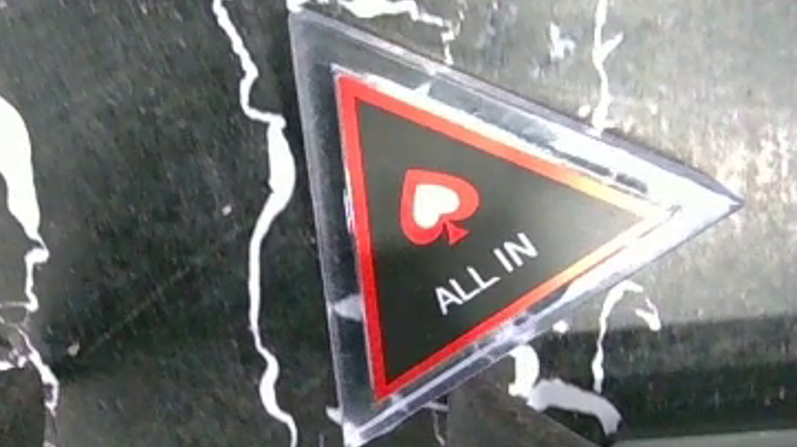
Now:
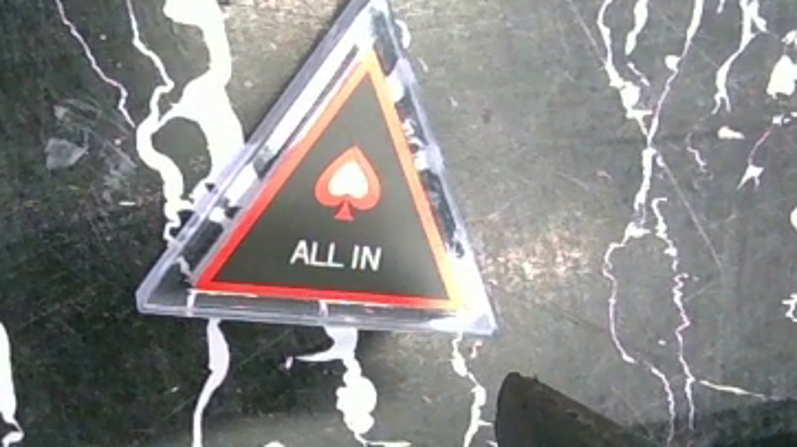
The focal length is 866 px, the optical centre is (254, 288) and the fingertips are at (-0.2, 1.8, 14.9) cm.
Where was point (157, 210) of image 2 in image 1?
out of view
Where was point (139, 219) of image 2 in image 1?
out of view
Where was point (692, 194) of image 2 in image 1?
out of view
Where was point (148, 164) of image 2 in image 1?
out of view
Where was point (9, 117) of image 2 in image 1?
out of view
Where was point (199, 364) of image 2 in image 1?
[257, 180]
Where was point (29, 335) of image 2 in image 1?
[52, 131]
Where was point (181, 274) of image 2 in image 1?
[235, 62]
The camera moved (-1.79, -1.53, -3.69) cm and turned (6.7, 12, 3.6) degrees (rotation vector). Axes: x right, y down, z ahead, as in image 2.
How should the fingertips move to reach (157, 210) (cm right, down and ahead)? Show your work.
In image 1: out of view, so can't triangulate
Estimated depth ≈ 16.3 cm
Right of the camera = (x - centre x) × depth / focal length = (157 - 254) × 16.3 / 866 = -1.8 cm
Down from the camera = (y - centre y) × depth / focal length = (210 - 288) × 16.3 / 866 = -1.5 cm
Offset = (right, down, depth) - fingertips = (-1.8, -1.5, 16.3) - (-0.2, 1.8, 14.9) = (-1.6, -3.3, 1.4) cm
Between the fingers? no
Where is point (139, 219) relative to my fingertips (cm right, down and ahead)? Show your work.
In image 1: out of view, so can't triangulate
Estimated depth ≈ 16.3 cm
Right of the camera = (x - centre x) × depth / focal length = (139 - 254) × 16.3 / 866 = -2.2 cm
Down from the camera = (y - centre y) × depth / focal length = (219 - 288) × 16.3 / 866 = -1.3 cm
Offset = (right, down, depth) - fingertips = (-2.2, -1.3, 16.3) - (-0.2, 1.8, 14.9) = (-2.0, -3.1, 1.4) cm
Between the fingers? no
